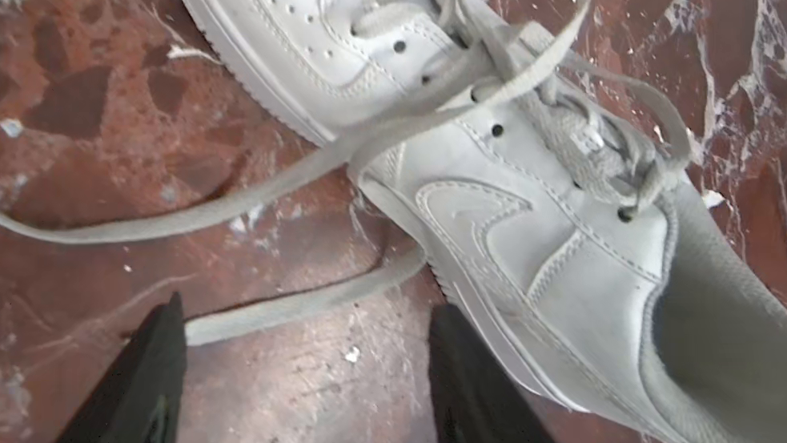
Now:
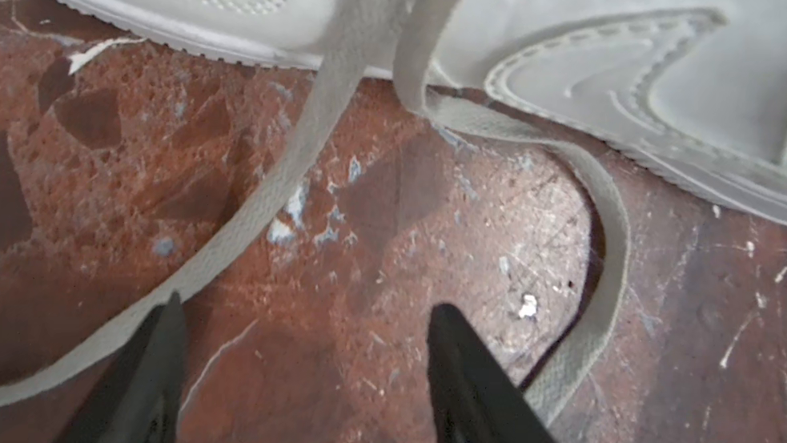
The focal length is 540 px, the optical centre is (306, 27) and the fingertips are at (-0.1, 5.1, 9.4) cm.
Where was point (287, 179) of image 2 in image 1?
[261, 197]
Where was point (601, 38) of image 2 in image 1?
[483, 192]
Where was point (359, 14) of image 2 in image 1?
[382, 124]
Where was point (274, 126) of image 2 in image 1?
[264, 158]
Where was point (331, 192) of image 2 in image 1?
[277, 218]
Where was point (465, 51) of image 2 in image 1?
[418, 170]
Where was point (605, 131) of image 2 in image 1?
[457, 247]
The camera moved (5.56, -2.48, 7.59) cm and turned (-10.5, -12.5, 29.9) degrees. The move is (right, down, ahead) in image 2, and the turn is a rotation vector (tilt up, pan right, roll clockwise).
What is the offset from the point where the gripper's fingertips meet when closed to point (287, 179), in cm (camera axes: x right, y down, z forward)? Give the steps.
In image 1: (261, 197)
Lens distortion: small
With the camera's turn undone = (261, 197) rotated by (10.5, 12.5, -29.9) degrees = (438, 69)
Parallax in x = 438 - 287 = 151 px
Pixels from centre = 438 - 306 = 132 px
Depth = (focal length * move right - pixels from centre * move ahead) / parallax = (540 * 5.56 - 132 * 7.59) / 151 = (3002.4 - 1001.88) / 151 = 2000.52 / 151 = 13.2 cm
Right of the camera: about -0.5 cm
Down from the camera: about 3.5 cm
From the fingertips = (right, down, depth) - fingertips = (-0.5, 3.5, 13.2) - (-0.1, 5.1, 9.4) = (-0.4, -1.6, 3.8) cm
If I closed now, would that point be between the fingertips? no
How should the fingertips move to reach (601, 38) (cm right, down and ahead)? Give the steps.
In image 1: (483, 192)
Lens distortion: small, but non-square pixels can throw off triangulation
Depth: about 7.8 cm
Right of the camera = (x - centre x) * depth / focal length = (601 - 306) * 7.8 / 540 = 4.3 cm
Down from the camera = (y - centre y) * depth / focal length = (38 - 27) * 7.8 / 540 = 0.2 cm
From the fingertips = (right, down, depth) - fingertips = (4.3, 0.2, 7.8) - (-0.1, 5.1, 9.4) = (4.4, -4.9, -1.6) cm
If I closed now, would that point be between the fingertips? no
